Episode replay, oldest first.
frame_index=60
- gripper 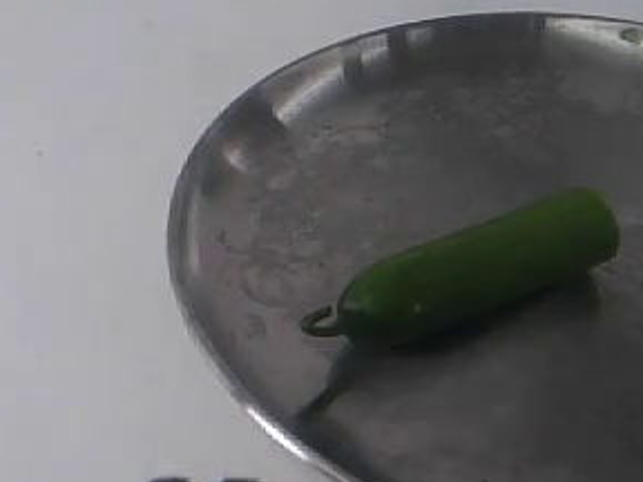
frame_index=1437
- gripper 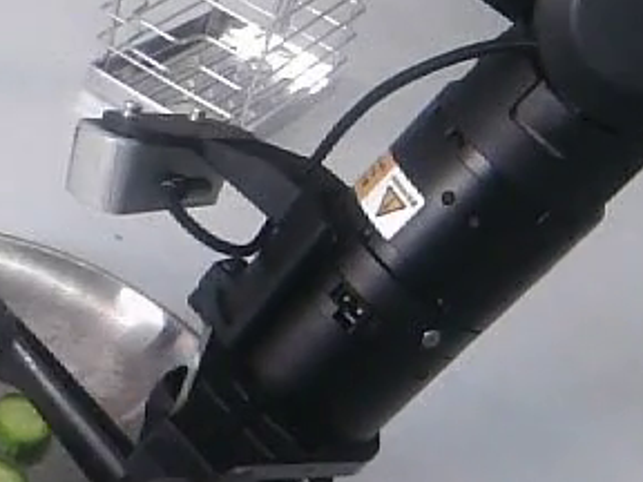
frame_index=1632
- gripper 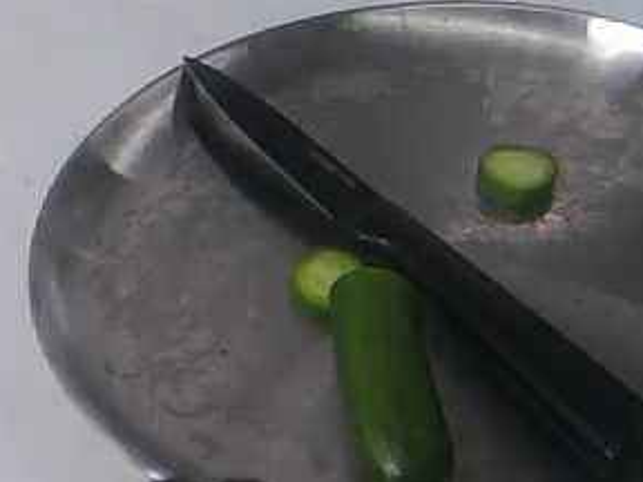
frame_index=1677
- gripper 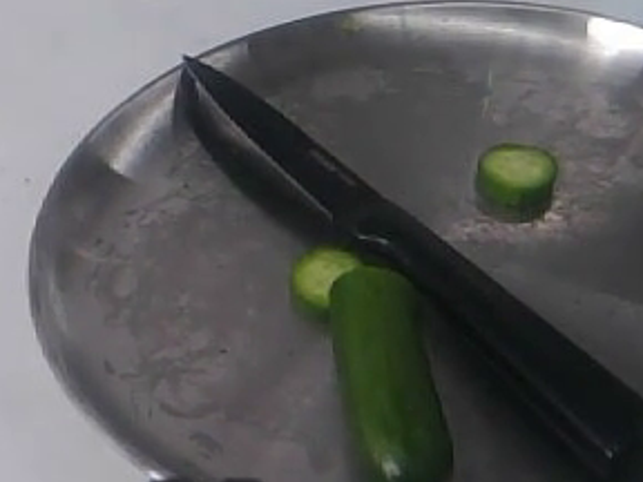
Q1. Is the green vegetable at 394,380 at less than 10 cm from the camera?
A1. no

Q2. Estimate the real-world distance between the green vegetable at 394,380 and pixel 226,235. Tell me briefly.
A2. Just about 9.1 cm.

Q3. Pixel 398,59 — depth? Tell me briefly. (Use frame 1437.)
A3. That's 83.5 cm.

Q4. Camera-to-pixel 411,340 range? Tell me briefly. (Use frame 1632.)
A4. The depth is 29.7 cm.

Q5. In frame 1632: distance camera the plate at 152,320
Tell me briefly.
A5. The camera is 32.4 cm from the plate at 152,320.

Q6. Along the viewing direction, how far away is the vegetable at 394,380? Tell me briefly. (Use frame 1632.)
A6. The depth is 28.3 cm.

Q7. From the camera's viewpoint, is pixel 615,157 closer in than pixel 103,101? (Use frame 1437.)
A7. yes

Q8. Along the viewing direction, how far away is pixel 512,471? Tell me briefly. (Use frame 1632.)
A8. Estimated at 28.1 cm.

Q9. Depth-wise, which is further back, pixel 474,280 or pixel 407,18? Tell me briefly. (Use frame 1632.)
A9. Pixel 407,18 is further.

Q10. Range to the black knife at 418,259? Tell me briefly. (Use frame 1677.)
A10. It's about 32.6 cm away.

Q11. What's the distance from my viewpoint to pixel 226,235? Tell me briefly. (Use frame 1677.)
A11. Roughly 35.0 cm from the viewpoint.

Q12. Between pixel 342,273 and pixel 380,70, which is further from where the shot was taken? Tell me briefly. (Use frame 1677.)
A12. Pixel 380,70, by depth.

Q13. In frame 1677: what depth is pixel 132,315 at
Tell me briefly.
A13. Pixel 132,315 sits about 32.4 cm away.

